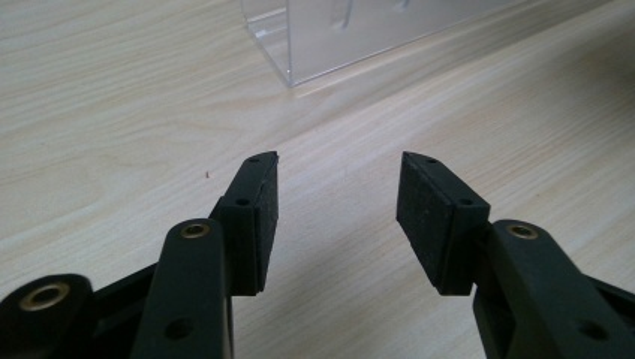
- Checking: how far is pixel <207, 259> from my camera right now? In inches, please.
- 2.5 inches or so.
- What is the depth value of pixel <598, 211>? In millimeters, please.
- It's 153 millimeters away.
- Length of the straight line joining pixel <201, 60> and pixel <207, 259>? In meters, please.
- roughly 0.164 meters
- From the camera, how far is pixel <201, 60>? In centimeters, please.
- About 19.3 centimeters.
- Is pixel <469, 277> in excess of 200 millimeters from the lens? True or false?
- False.
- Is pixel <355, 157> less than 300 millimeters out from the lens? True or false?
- True.
